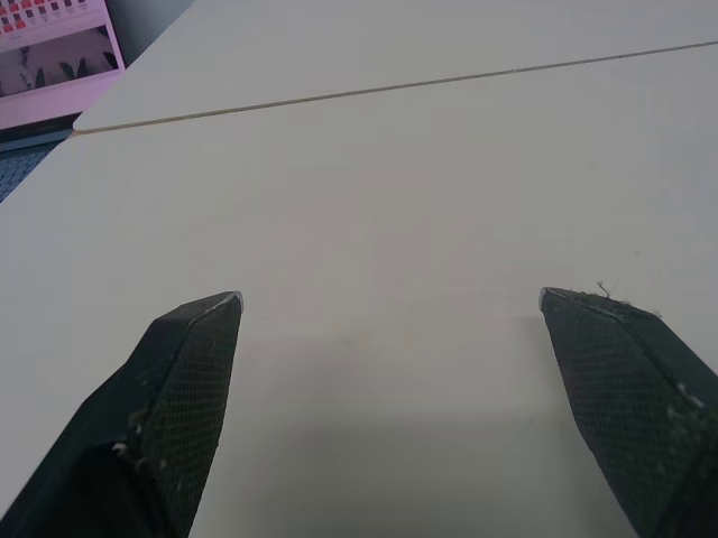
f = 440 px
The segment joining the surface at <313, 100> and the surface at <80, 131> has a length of 15.9 cm.
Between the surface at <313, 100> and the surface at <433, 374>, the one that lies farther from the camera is the surface at <313, 100>.
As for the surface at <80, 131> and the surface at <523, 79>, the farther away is the surface at <80, 131>.
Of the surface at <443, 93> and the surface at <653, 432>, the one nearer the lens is the surface at <653, 432>.
